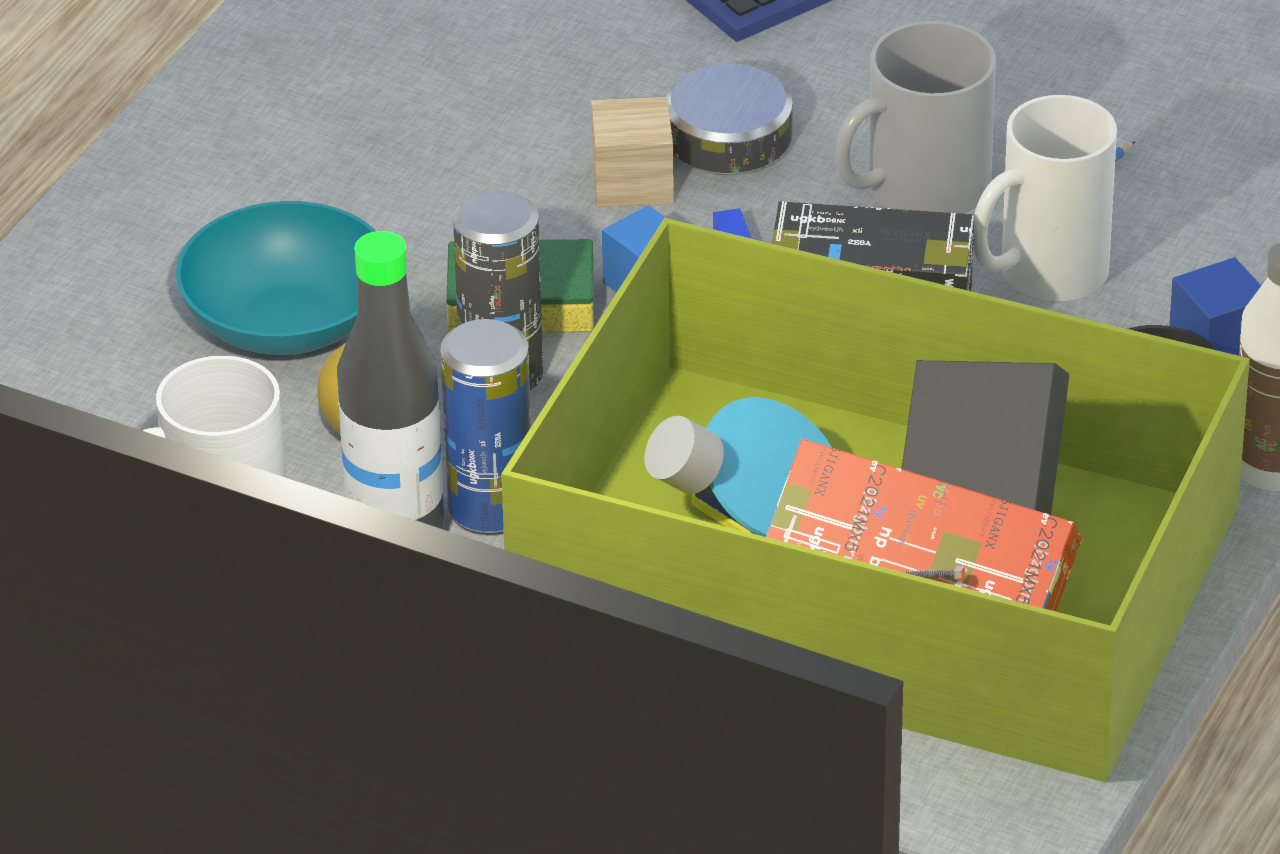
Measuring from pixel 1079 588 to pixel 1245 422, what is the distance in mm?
155

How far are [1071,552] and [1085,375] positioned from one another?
162mm

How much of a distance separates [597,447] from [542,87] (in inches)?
16.30

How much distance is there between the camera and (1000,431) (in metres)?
3.266

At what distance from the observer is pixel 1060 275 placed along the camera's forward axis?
3.529 meters

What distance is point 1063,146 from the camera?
11.629 ft

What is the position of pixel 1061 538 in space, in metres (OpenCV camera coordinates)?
(0.247, 0.065, 3.221)

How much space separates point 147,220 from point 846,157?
18.24 inches

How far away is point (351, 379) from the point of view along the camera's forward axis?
326.7 cm

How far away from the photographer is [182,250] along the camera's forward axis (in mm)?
3526

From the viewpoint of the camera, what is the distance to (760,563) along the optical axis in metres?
3.203

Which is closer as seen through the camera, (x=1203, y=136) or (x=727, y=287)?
(x=727, y=287)

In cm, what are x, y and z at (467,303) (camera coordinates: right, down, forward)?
(-10.8, -7.7, 342.8)

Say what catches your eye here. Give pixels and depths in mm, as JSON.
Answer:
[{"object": "bottle", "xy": [389, 393], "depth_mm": 3261}]

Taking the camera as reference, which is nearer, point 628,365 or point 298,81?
point 628,365

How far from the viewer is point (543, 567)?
274.5 cm

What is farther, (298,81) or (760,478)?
(298,81)

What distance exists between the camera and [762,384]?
3472mm
